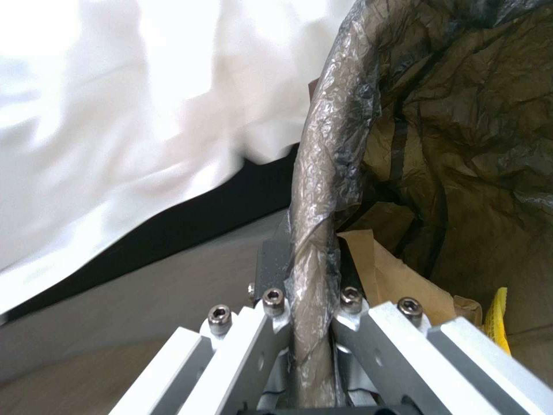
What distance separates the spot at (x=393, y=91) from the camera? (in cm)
about 16.6 centimetres
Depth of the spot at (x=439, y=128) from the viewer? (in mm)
about 188 millimetres
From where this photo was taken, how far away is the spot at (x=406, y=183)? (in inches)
about 8.2 inches
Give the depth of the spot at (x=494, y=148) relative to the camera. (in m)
about 0.185 metres
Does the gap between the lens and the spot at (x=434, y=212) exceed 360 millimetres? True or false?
false
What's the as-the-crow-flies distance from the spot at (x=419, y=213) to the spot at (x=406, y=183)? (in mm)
about 27 millimetres
